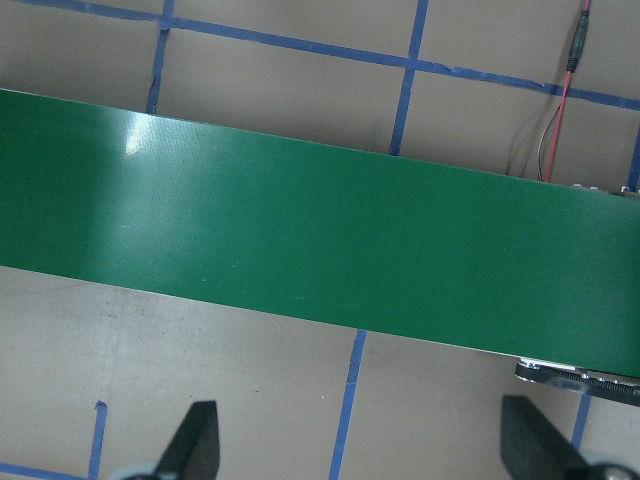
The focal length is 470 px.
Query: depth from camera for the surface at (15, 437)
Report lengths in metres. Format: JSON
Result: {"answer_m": 0.482}
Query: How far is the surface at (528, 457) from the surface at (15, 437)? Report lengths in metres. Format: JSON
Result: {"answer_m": 0.539}
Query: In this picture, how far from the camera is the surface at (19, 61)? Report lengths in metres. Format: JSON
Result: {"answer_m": 0.454}
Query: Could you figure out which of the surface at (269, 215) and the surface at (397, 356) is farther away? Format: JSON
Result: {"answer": "surface at (397, 356)"}
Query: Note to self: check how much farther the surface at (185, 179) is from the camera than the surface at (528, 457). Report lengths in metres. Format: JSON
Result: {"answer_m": 0.266}
